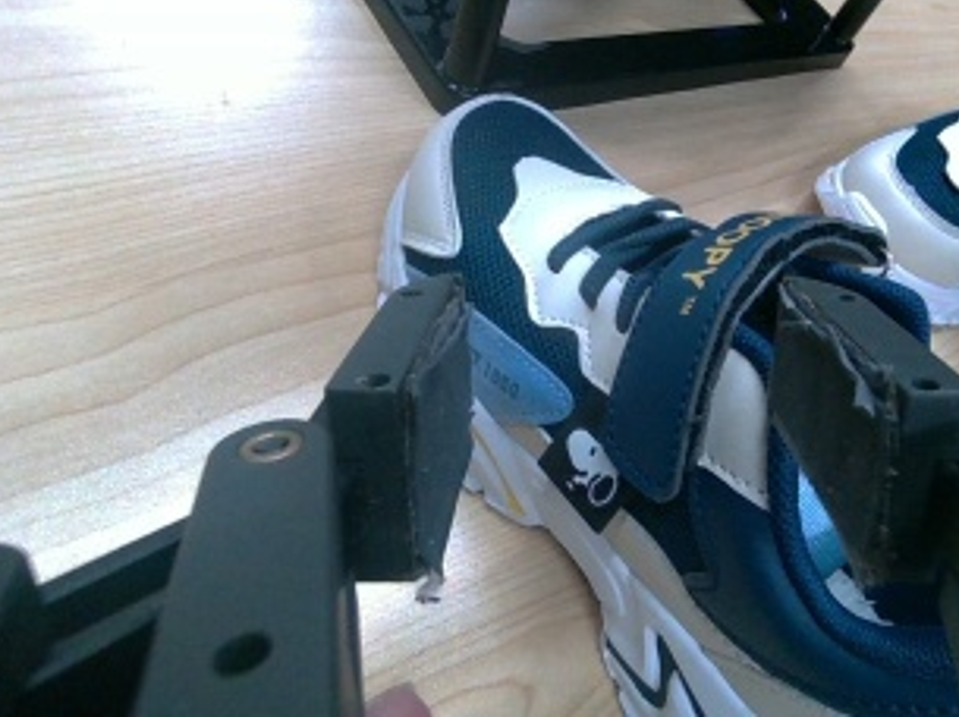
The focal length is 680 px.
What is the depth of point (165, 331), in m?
0.182
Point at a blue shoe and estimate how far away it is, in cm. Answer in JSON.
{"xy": [630, 457], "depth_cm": 13.3}
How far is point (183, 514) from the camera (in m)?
0.160
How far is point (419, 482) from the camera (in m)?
0.080
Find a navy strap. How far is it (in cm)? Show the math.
Pixel: (727, 262)
Edge pixels: (608, 450), (815, 218)
Apparent size = sqrt((815 - 608)^2 + (450 - 218)^2) = 311 px
True size ≈ 6.0 cm
Distance from the camera = focal length * true size / apparent size = 680 * 6.0 / 311 = 13.1 cm
